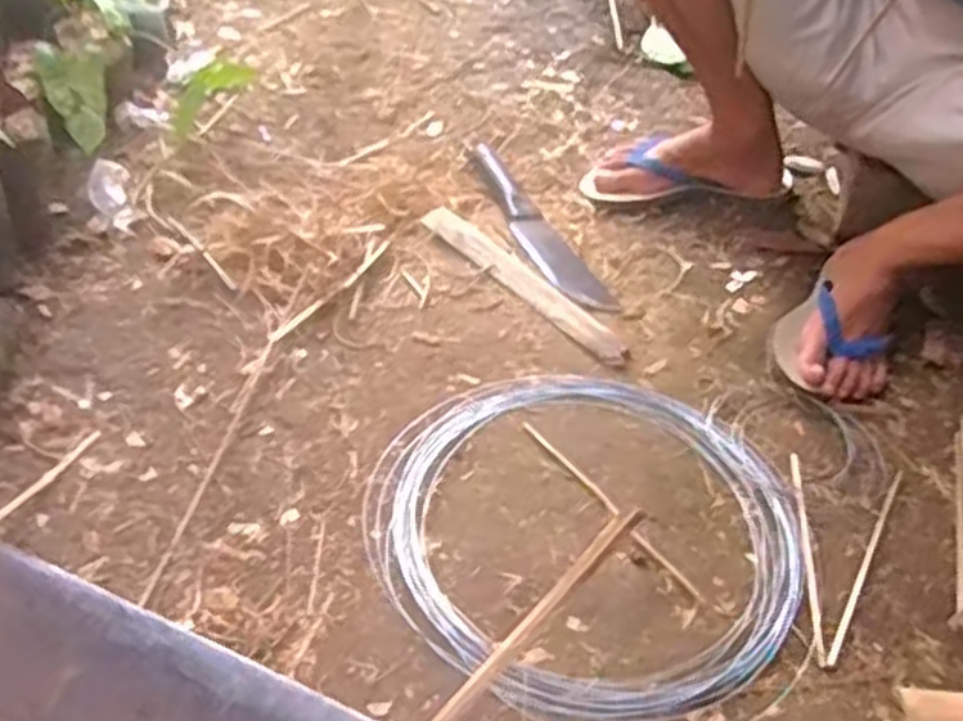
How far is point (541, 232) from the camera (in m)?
1.190
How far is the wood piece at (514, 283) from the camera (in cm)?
109.1
